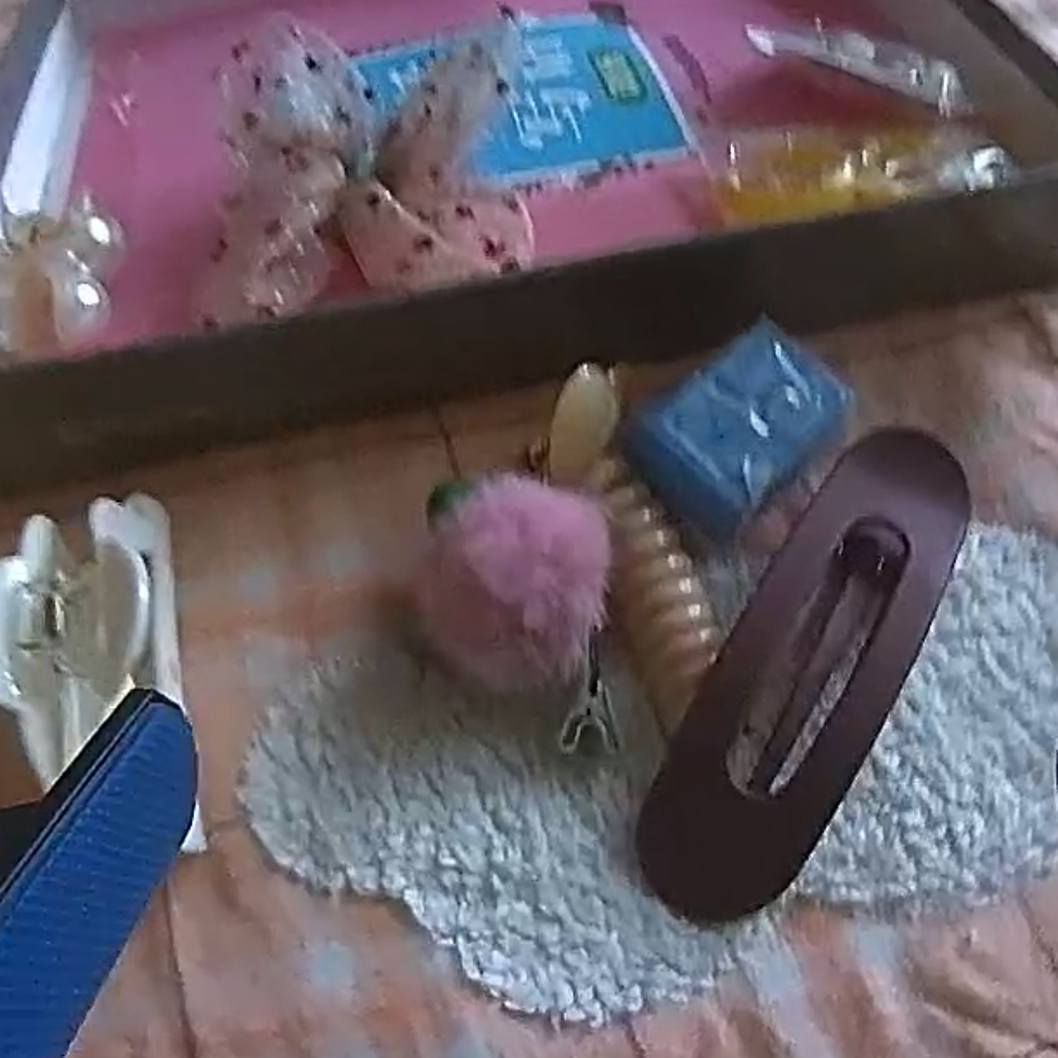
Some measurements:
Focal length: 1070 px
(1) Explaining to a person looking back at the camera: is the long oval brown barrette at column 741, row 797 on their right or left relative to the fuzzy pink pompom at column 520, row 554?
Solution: Left
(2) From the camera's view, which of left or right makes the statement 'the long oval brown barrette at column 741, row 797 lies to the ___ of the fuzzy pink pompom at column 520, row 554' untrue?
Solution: Left
